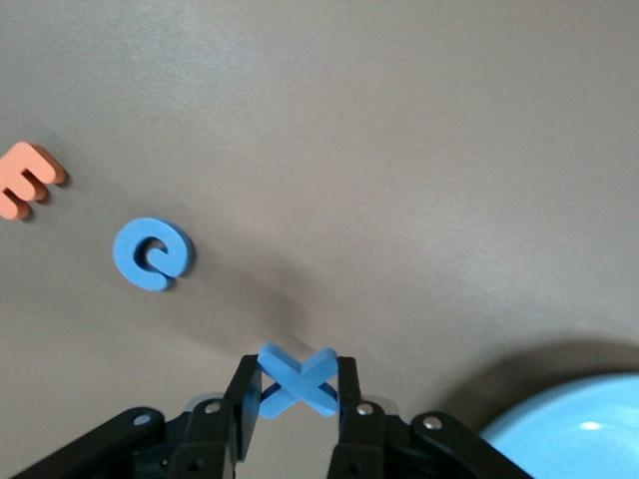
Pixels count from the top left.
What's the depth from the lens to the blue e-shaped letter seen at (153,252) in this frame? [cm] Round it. approximately 17 centimetres
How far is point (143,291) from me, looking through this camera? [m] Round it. approximately 0.18 metres
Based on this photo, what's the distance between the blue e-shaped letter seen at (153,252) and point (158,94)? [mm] approximately 69 millimetres
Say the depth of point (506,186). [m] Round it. approximately 0.18 metres
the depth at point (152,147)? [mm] approximately 171 millimetres
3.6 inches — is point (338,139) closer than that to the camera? no
